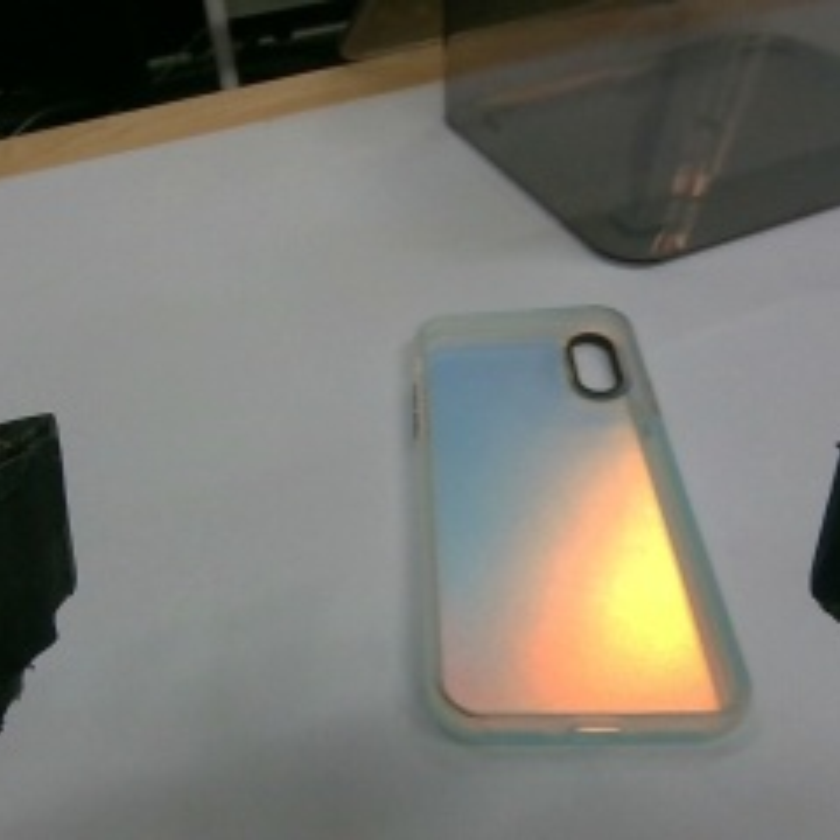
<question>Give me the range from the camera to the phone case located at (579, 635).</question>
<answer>around 194 millimeters</answer>
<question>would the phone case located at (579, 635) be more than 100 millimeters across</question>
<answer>no</answer>
